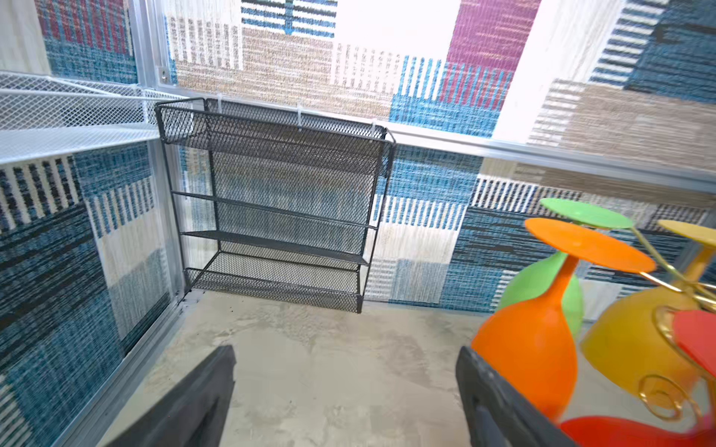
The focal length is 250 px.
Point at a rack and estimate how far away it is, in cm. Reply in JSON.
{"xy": [307, 202], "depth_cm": 55.5}
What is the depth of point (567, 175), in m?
0.54
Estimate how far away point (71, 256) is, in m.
0.35
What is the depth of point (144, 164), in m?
0.47
